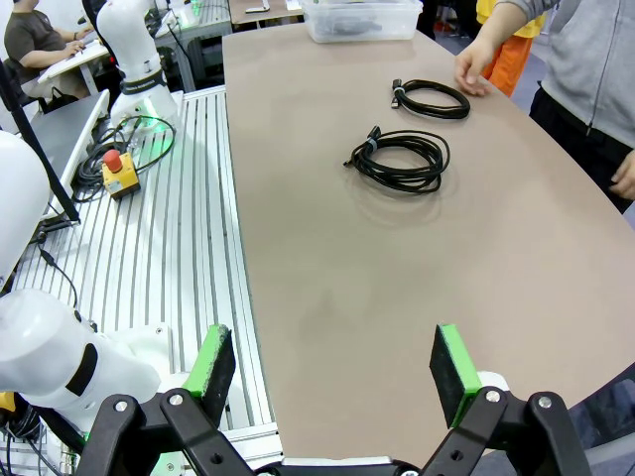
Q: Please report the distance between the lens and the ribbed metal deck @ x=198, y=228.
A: 65.8cm
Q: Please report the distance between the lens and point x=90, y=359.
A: 31.5cm
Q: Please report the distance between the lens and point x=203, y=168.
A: 77.6cm
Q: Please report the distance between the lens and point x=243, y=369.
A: 48.4cm
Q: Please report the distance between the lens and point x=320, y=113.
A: 62.6cm
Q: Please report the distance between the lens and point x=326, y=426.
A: 30.0cm
